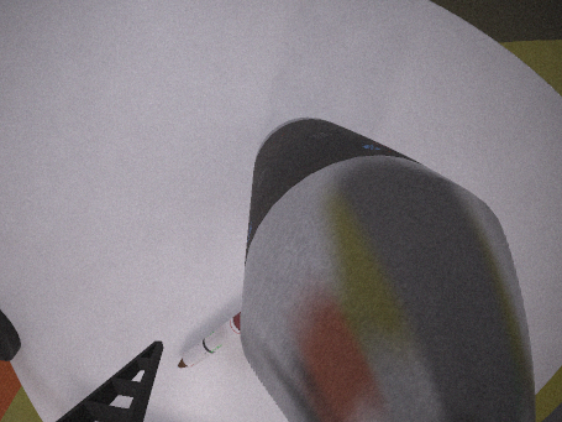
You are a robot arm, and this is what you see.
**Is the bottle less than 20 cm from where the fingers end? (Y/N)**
Y

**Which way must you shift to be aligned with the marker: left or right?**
That's left.

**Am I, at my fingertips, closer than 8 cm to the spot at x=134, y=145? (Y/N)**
N

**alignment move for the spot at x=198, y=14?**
Just 3.4 cm left and 17.2 cm up.

